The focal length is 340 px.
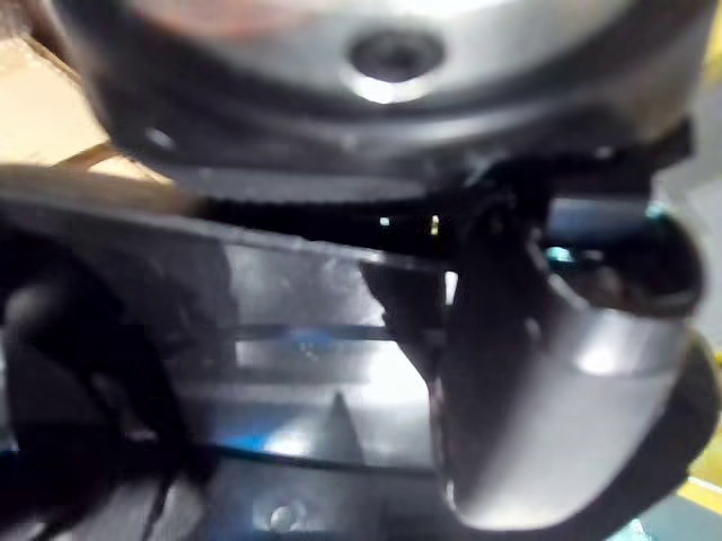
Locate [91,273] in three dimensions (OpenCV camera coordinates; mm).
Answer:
(-90, -5, 106)

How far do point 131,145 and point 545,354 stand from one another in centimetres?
6.8

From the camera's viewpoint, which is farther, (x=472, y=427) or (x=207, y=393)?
(x=207, y=393)

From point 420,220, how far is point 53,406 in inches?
4.66

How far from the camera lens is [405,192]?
0.183 ft

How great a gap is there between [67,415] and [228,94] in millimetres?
113

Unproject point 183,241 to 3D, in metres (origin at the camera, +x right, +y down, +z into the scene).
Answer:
(-0.059, -0.015, 0.103)

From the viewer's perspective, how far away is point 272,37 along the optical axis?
3.9 cm

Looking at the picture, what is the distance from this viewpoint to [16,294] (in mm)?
93

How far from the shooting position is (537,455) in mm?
48

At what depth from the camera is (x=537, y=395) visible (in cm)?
4.4

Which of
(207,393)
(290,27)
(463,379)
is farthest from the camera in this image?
(207,393)

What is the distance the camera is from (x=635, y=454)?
0.153m

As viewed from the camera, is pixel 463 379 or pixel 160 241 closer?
pixel 463 379

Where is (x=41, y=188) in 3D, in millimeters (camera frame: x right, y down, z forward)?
(-83, -25, 82)

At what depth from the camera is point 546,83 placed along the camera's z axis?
0.042 metres

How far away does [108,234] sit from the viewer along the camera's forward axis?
0.325 ft

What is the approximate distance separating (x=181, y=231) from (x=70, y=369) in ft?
0.190

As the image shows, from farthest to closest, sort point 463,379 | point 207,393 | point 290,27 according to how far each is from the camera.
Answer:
1. point 207,393
2. point 463,379
3. point 290,27

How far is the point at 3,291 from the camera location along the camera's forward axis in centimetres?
9.0

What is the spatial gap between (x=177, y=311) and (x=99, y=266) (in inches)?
1.02

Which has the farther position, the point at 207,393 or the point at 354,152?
the point at 207,393

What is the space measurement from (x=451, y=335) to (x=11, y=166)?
0.392 feet
